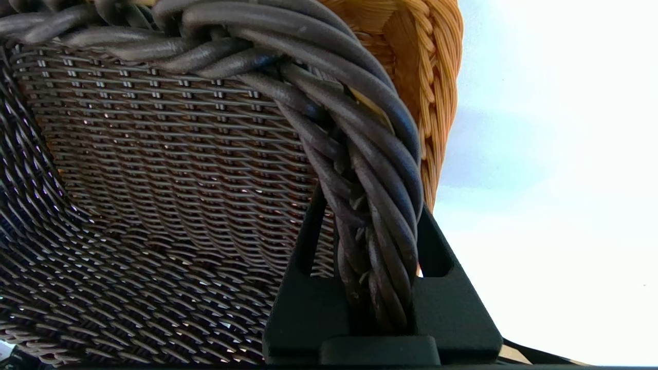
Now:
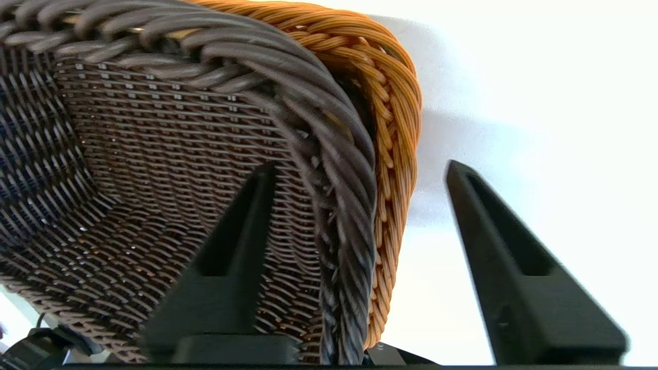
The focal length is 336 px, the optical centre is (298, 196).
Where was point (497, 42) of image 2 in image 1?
out of view
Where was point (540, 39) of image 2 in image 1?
out of view
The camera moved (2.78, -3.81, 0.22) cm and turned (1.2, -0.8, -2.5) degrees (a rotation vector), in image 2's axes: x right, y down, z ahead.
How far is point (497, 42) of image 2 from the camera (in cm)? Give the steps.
Same point in image 1: out of view, so can't triangulate
Depth by eye ≈ 21.6 cm
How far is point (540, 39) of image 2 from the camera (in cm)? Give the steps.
Same point in image 1: out of view, so can't triangulate
Depth by eye ≈ 20.9 cm
